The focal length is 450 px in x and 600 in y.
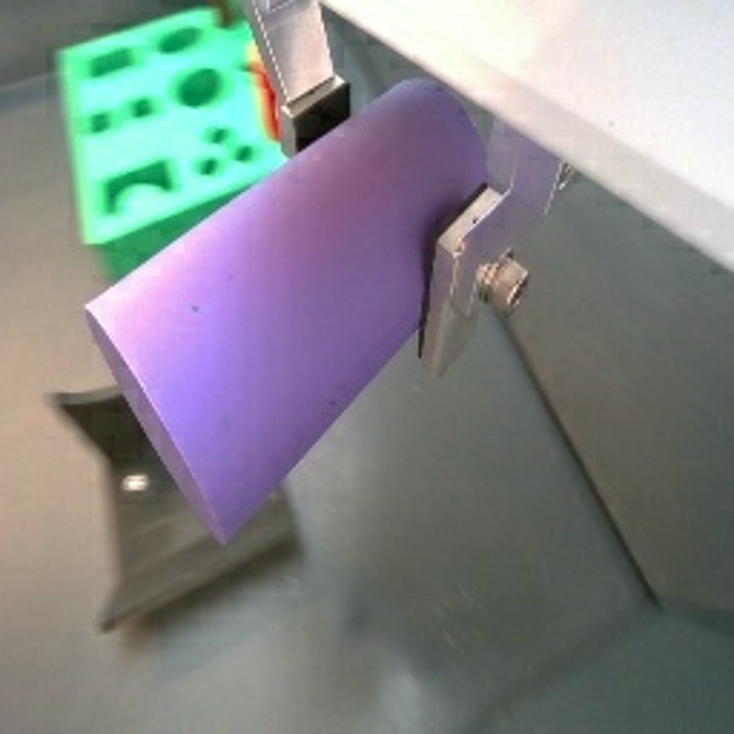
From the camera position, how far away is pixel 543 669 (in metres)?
0.278

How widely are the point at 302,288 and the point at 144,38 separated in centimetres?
49.8

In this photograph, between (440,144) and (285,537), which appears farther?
(285,537)

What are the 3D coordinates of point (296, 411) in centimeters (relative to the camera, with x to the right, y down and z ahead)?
(-1.4, 0.7, 10.0)

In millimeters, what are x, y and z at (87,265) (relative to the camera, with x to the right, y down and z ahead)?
(-251, -71, 411)

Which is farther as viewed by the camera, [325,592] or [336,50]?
[336,50]

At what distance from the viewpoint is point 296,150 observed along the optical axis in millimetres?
137

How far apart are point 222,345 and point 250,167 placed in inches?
13.12

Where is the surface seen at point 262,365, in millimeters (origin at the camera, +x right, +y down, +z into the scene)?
(-20, 0, 93)

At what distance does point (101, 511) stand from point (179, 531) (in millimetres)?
62

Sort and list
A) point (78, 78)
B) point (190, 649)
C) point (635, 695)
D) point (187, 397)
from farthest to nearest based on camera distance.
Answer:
point (78, 78) → point (190, 649) → point (635, 695) → point (187, 397)

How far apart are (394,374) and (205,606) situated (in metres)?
0.187

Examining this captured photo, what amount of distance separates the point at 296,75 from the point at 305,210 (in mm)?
49

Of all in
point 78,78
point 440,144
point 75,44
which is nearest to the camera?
point 440,144

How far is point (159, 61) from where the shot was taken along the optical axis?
0.454 metres

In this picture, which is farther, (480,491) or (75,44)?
(75,44)

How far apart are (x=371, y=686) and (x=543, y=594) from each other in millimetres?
122

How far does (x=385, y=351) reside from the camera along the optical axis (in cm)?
11.7

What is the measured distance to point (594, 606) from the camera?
0.292 metres

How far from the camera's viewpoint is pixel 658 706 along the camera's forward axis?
238 millimetres

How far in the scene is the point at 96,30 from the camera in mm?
528

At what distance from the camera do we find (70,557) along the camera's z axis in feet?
0.999

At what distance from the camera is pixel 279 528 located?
0.275 m
